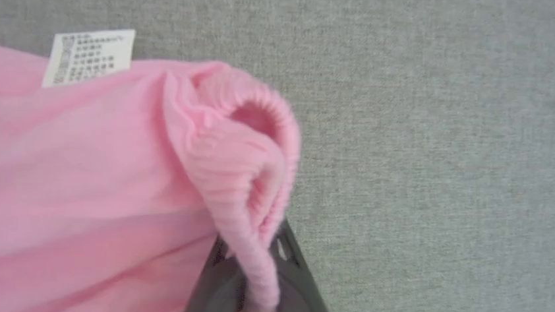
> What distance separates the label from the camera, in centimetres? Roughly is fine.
11
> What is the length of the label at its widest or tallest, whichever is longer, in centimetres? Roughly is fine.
3
